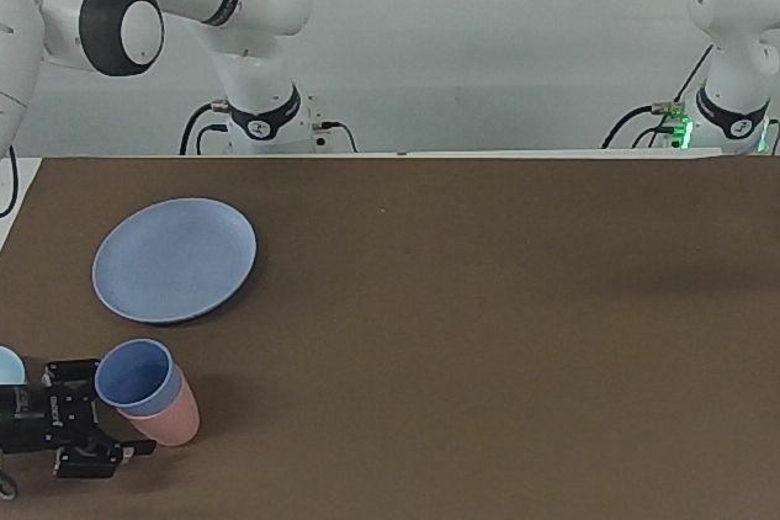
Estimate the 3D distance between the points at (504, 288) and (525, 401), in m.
0.184
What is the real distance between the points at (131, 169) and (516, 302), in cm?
66.6
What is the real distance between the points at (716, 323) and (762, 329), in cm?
6.2
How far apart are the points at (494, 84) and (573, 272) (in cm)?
94.3
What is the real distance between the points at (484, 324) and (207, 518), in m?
0.426
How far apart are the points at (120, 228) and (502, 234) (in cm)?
56.5
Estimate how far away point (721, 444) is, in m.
0.958
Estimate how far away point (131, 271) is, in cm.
108.7
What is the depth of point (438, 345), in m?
1.034
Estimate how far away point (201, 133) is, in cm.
142.1
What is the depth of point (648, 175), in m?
1.235
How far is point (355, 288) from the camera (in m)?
1.088
